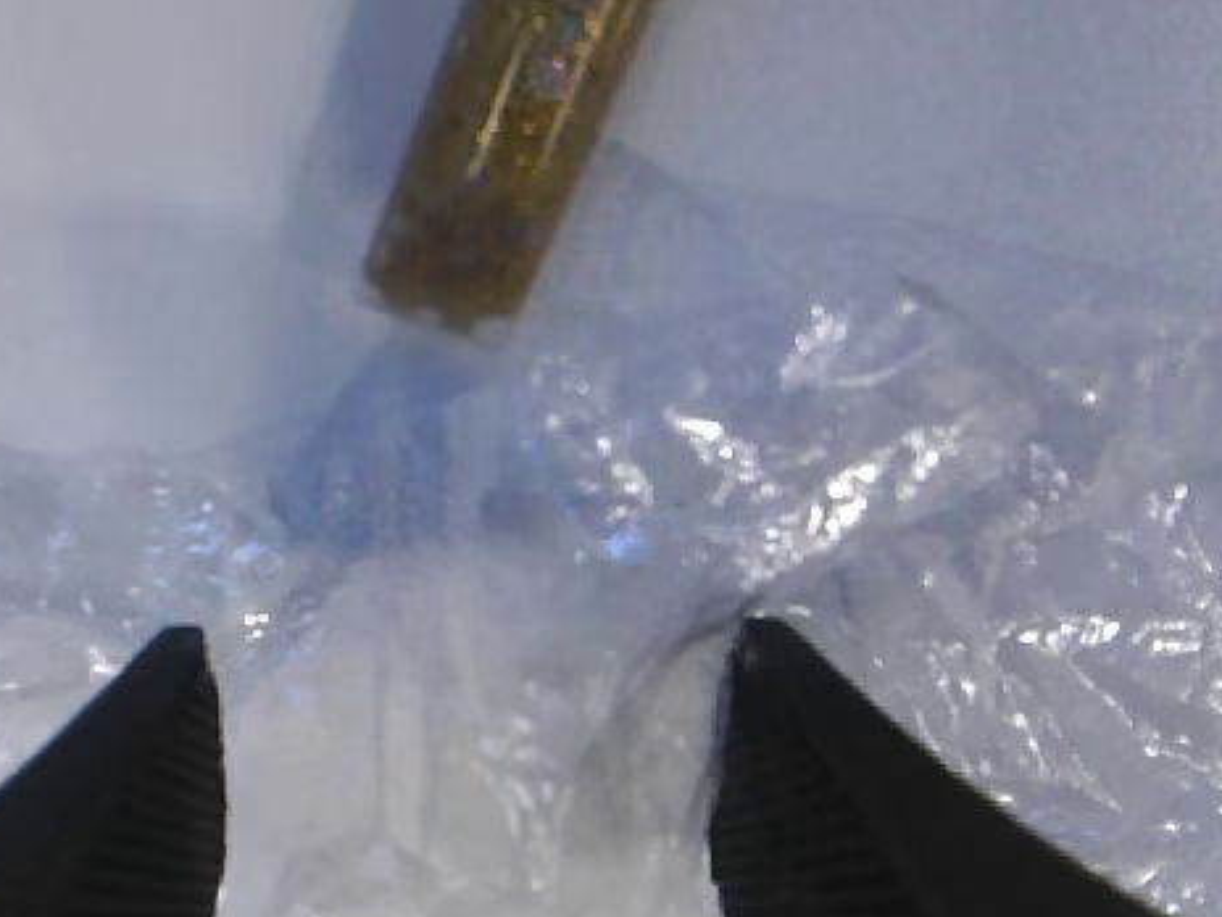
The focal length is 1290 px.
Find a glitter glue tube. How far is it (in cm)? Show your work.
Position in the image: (551, 46)
Endpoints: (459, 14), (621, 84)
Apparent size = √((621 - 459)² + (84 - 14)²) = 176 px
Real size ≈ 1.4 cm
Depth = focal length · real size / apparent size = 1290 · 1.4 / 176 = 10.3 cm
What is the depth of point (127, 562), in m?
0.130
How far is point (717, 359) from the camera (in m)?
0.122
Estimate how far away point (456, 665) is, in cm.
13.6
